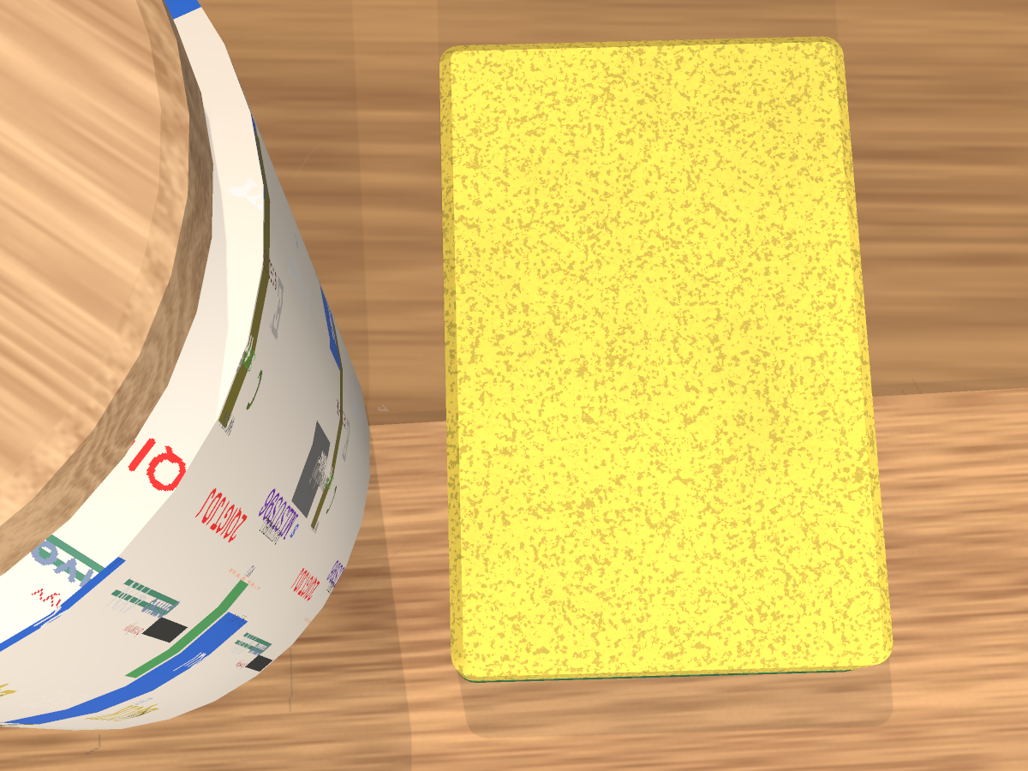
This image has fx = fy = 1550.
Q: distance between point (158, 261) and the sponge near (656, 363) in m? Number only.
Answer:
0.132
Which of point (472, 590) or point (973, 98) is the shorter distance from the camera?
Answer:
point (472, 590)
Which object, point (310, 242) or point (158, 261), has more distance to the camera?
Answer:
point (310, 242)
